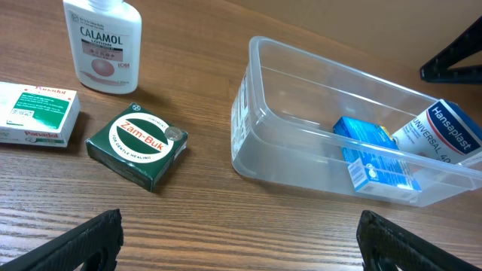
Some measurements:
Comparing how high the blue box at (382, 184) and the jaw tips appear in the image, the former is higher.
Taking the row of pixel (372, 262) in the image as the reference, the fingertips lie above it.
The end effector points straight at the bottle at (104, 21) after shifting 11.7 cm left and 6.9 cm up.
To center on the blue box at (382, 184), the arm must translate right.
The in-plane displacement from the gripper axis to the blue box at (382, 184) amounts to 16.2 cm right and 10.0 cm down.
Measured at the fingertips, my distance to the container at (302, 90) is 26.1 cm.
